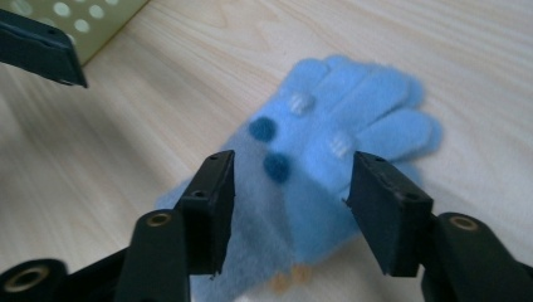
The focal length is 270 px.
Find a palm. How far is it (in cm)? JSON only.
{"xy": [294, 200], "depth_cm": 12.4}
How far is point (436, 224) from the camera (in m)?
0.07
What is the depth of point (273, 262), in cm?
11.5
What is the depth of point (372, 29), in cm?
16.0
